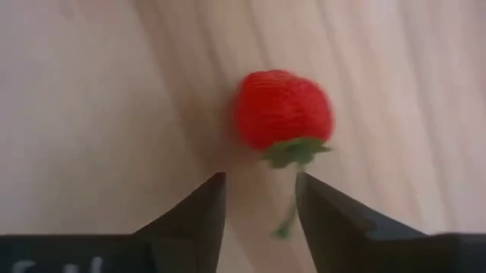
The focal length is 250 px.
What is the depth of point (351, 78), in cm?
14.4
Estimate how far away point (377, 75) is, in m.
0.150
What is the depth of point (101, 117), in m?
0.101
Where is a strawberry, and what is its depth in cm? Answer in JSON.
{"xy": [282, 110], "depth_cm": 9.3}
